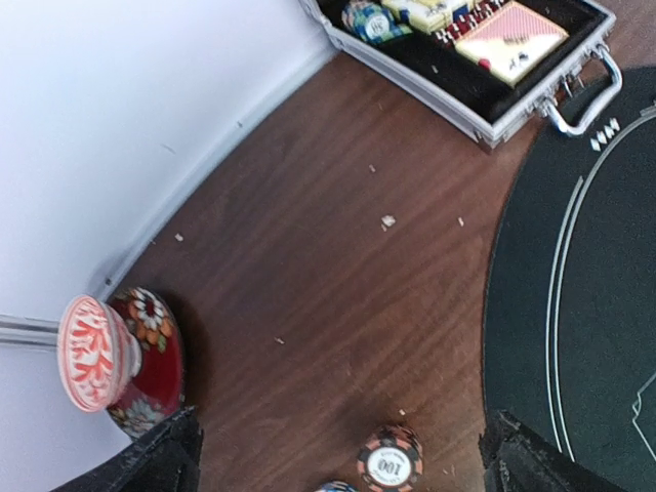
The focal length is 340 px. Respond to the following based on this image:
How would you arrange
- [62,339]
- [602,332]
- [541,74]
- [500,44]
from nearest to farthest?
1. [602,332]
2. [541,74]
3. [500,44]
4. [62,339]

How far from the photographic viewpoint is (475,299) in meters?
0.23

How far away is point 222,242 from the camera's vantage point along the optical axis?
311 millimetres

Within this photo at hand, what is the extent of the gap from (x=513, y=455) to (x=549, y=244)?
0.19m

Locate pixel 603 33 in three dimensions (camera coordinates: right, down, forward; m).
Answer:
(0.234, -0.196, 0.197)

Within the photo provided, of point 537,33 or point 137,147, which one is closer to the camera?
point 537,33

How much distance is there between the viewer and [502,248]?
0.23 m

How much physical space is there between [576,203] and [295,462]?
0.29 metres

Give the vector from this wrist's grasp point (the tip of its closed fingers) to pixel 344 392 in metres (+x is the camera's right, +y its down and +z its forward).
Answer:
(0.005, 0.048, 0.150)

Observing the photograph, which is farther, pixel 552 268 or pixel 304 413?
pixel 304 413

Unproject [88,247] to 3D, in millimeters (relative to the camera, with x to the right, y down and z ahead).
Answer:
(-287, -10, 328)

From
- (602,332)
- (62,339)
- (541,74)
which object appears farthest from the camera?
(62,339)

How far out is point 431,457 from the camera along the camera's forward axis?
8.32 inches

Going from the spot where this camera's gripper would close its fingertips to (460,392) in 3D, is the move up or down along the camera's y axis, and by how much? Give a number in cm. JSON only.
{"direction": "down", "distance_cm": 4.1}

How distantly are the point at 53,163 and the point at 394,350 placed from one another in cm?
33.6

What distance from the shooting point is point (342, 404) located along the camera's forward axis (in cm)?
24.1

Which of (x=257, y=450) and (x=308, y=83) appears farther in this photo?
(x=308, y=83)

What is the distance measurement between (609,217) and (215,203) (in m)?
0.35

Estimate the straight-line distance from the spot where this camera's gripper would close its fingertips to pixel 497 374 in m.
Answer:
0.16

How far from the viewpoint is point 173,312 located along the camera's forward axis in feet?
1.03

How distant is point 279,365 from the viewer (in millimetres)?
265

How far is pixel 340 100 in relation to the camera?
11.93 inches

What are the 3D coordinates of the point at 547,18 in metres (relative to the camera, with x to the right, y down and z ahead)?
(0.194, -0.218, 0.225)

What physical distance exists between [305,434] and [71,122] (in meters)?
0.33

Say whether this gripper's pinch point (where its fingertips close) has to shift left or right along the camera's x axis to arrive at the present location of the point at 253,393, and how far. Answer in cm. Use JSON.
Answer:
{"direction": "left", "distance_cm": 7.1}

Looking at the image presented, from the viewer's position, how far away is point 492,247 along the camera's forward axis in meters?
0.23
